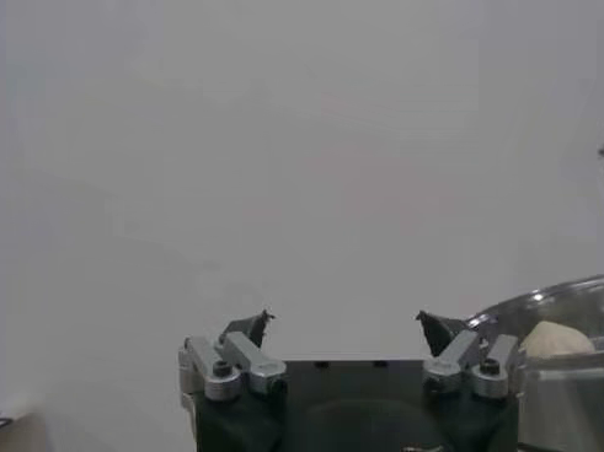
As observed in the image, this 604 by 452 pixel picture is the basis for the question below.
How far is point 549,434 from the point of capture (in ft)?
0.891

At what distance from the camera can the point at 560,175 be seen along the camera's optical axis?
2.359ft

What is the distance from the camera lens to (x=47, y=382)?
69.9cm

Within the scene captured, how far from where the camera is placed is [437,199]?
717 millimetres

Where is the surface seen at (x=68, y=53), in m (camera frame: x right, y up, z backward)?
(-0.408, 0.302, -0.725)

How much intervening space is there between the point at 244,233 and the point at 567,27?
724 mm

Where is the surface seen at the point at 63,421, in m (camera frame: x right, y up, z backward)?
(-0.401, -0.330, -0.695)

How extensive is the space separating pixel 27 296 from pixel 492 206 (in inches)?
32.57

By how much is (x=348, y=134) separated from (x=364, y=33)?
19.0 cm

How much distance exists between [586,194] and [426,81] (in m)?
0.363

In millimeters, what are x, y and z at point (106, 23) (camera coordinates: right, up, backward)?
(-343, 356, -727)

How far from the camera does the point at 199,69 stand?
723 mm

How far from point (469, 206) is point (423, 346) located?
26.3 centimetres

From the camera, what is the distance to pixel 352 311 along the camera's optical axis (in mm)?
704

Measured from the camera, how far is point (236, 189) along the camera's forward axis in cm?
71.5

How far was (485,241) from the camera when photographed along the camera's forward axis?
2.332 ft

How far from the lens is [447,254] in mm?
709

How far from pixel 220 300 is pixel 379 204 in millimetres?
324
